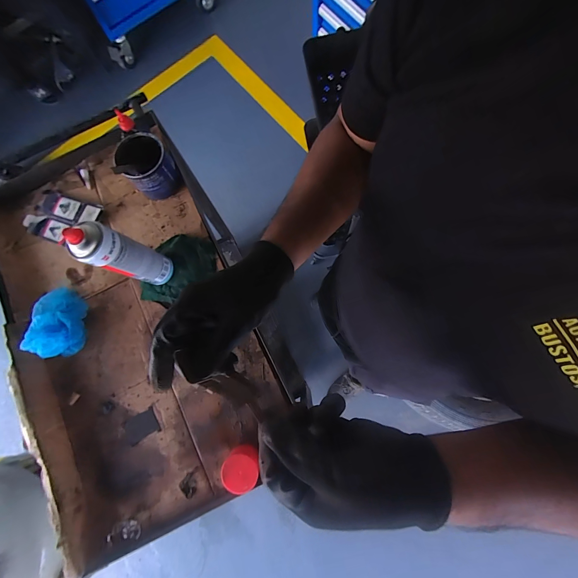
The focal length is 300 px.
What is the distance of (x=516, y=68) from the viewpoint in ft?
0.507

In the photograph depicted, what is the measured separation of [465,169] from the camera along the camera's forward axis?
0.189 meters

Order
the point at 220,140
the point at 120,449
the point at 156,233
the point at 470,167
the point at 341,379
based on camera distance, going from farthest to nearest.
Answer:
the point at 220,140 → the point at 341,379 → the point at 156,233 → the point at 120,449 → the point at 470,167

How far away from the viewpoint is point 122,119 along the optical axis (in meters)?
0.580

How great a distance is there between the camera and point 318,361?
4.480ft

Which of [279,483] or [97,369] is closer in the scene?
[279,483]

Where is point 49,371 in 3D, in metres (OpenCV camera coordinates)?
(-0.499, 0.172, 0.620)

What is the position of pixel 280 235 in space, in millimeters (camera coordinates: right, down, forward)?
(-9, -57, 317)

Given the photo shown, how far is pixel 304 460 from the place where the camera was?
20.7 centimetres

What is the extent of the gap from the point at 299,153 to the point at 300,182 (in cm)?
152.3

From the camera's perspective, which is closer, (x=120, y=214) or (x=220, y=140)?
(x=120, y=214)

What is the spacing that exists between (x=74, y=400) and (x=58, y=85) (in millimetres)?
2018

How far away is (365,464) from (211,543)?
1.495 m

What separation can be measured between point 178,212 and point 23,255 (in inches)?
14.41

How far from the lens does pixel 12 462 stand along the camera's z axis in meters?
0.784

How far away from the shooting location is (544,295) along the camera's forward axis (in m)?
0.172

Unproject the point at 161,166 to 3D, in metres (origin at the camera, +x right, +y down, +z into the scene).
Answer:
(-0.257, -0.247, 0.597)

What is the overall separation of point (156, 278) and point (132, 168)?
0.722 feet

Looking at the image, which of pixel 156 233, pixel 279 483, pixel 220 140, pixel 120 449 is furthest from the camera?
pixel 220 140

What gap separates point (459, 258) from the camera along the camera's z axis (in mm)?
219

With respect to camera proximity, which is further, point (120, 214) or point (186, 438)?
point (120, 214)

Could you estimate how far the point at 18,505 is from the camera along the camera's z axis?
2.311 feet

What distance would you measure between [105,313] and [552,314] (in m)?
0.724
